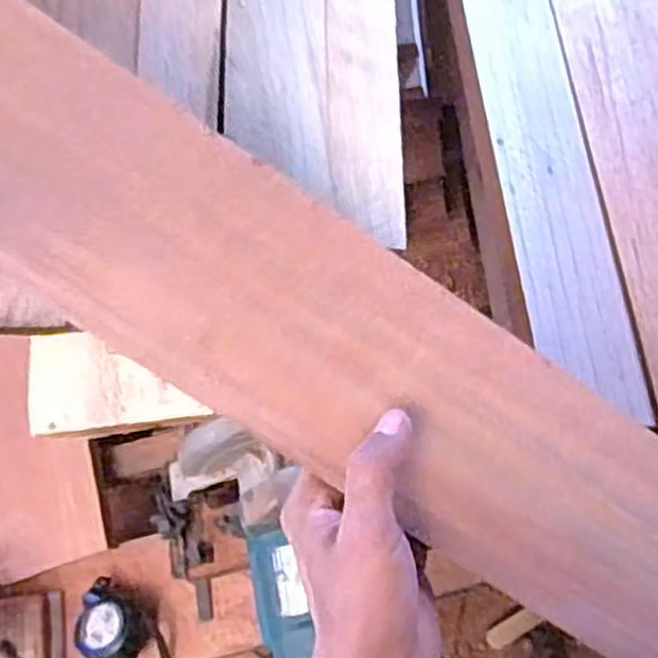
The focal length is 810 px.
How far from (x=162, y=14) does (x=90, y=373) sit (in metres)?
0.217

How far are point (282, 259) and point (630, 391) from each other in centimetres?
33.7

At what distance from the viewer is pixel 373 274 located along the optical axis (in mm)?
399

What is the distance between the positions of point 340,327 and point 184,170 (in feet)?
0.333

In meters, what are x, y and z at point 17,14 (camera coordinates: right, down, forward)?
(-0.136, -0.142, 0.399)

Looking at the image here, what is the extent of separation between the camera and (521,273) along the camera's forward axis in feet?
1.952

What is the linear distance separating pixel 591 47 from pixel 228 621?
63.9cm

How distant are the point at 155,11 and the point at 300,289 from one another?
0.734ft

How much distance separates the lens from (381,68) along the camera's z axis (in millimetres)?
516

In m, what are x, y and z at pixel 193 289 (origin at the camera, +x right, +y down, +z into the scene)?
(-0.059, -0.018, 0.394)

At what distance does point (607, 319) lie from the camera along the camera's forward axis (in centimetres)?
62.3

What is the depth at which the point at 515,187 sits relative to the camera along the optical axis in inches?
24.80

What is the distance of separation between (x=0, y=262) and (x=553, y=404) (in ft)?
0.874

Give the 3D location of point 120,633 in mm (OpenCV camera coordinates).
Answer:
(-179, 272, 768)

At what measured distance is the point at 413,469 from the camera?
397 millimetres

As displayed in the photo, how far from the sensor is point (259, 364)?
1.291ft

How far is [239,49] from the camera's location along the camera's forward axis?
0.513m

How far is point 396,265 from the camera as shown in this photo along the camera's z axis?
1.312 feet
